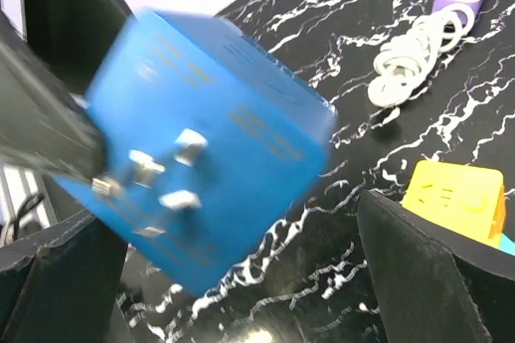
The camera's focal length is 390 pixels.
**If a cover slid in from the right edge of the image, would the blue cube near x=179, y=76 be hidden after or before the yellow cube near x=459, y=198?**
after

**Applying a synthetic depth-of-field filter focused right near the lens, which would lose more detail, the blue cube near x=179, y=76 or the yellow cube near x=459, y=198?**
the yellow cube

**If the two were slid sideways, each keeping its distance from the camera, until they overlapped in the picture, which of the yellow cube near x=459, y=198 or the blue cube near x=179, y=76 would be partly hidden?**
the yellow cube

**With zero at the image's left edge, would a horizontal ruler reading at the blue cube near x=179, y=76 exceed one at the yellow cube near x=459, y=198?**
no

